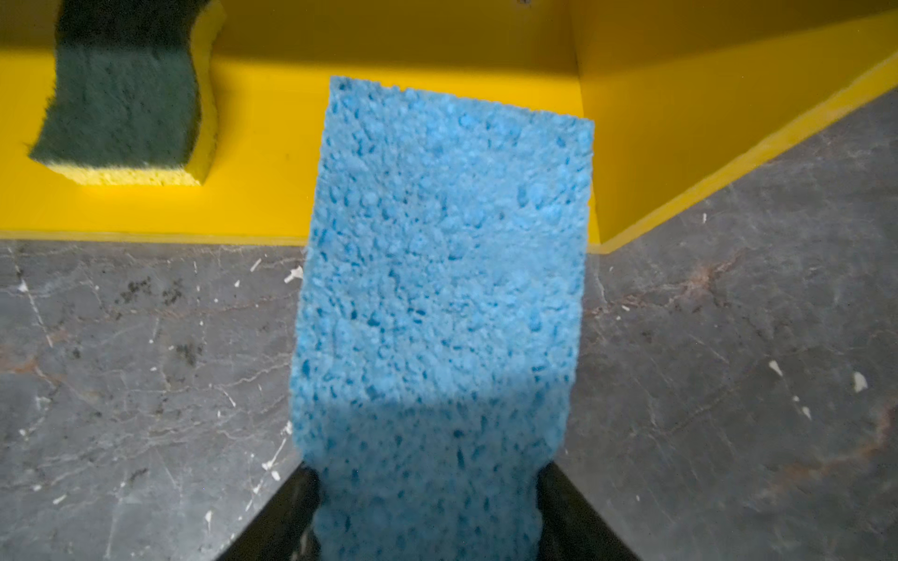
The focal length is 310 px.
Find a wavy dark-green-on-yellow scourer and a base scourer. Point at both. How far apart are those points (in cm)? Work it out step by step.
Wavy dark-green-on-yellow scourer: pixel (129, 123), depth ≈ 15.1 cm
Base scourer: pixel (438, 322), depth ≈ 8.1 cm
Difference in the image plane ≈ 16.7 cm
Depth difference = 15.1 - 8.1 = 7.0 cm
Total distance = √(difference in the image plane² + depth difference²) = √(16.7² + 7.0²) = 18.1 cm
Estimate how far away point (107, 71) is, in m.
0.155
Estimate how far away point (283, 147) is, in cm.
17.7
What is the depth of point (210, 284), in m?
0.170
